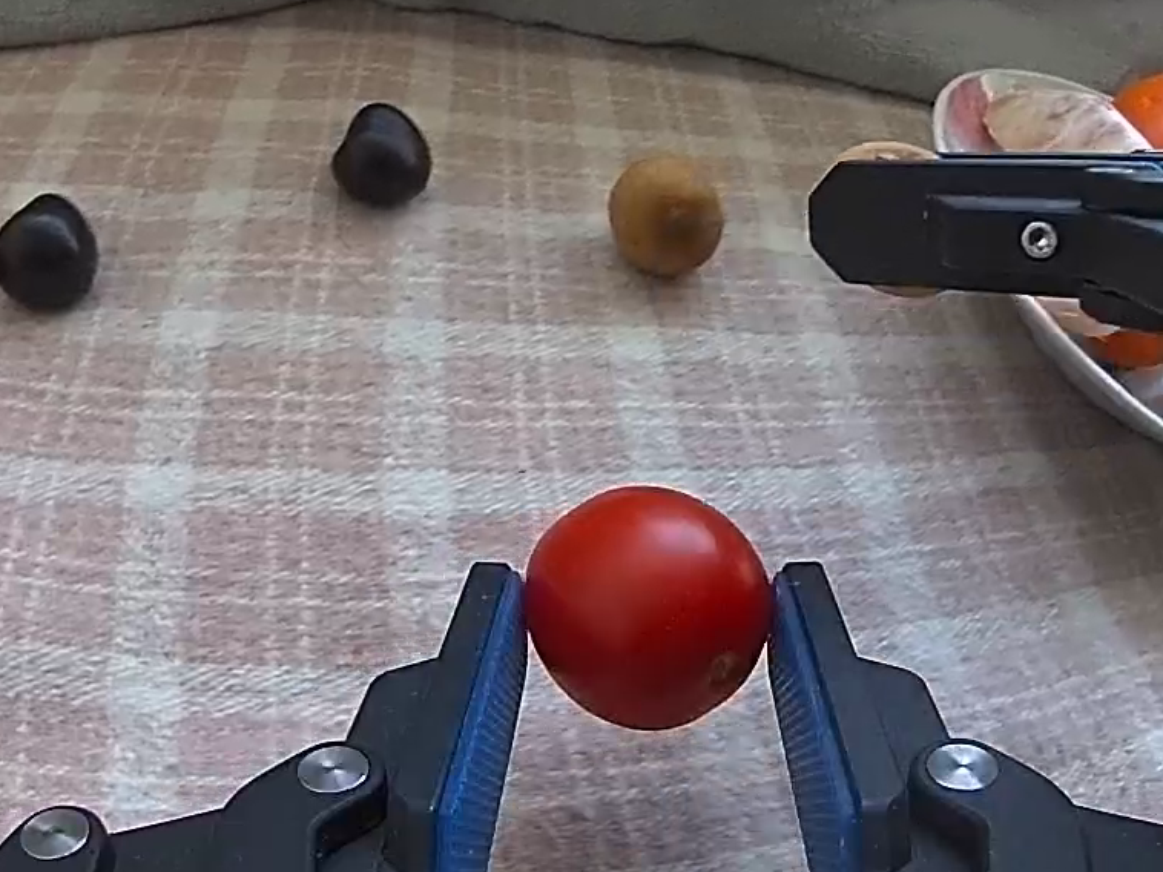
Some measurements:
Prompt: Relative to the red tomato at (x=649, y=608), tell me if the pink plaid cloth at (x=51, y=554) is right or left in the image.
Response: Left.

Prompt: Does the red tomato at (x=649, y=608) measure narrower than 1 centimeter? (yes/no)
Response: No.

